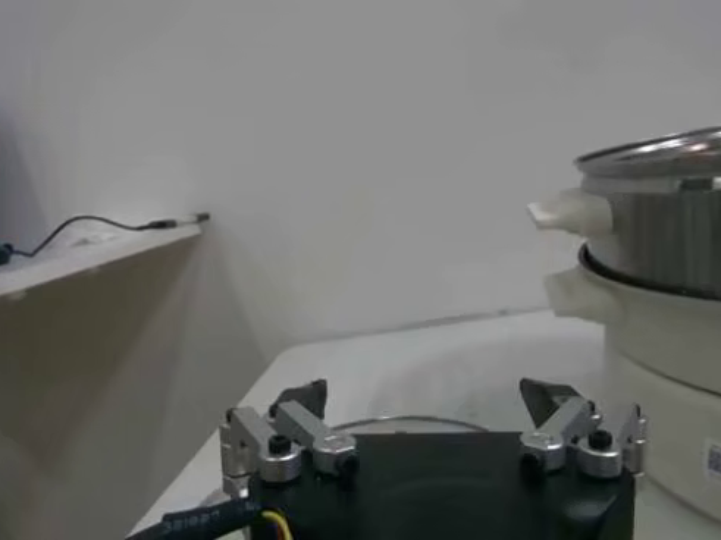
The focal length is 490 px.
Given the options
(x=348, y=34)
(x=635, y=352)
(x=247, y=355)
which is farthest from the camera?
(x=247, y=355)

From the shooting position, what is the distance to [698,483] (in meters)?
0.263

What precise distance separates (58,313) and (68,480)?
33.9cm

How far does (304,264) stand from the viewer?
752 millimetres

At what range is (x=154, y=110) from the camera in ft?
2.455

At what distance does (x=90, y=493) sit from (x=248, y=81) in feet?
2.679

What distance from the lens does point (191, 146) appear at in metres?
0.748

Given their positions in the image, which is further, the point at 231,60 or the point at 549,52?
the point at 231,60

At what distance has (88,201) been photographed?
0.805 m

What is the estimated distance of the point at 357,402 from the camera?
0.541 m

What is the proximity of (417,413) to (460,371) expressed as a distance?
9.1 cm

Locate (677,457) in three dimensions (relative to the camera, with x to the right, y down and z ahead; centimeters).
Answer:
(19.0, 11.2, 27.3)

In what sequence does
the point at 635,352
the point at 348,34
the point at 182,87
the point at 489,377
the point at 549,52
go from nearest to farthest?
the point at 635,352
the point at 489,377
the point at 549,52
the point at 348,34
the point at 182,87

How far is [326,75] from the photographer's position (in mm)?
683

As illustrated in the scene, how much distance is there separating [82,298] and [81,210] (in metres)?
0.150

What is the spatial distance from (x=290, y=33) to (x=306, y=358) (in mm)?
456

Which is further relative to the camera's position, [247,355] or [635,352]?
[247,355]

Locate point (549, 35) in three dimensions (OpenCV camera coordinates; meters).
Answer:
(0.245, -0.302, 0.611)

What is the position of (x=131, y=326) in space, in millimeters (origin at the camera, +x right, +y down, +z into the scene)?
(-384, 96, 842)

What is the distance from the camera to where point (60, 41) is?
75.5 centimetres

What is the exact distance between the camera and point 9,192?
832 millimetres

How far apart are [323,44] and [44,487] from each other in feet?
3.166

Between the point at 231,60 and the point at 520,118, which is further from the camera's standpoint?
the point at 231,60
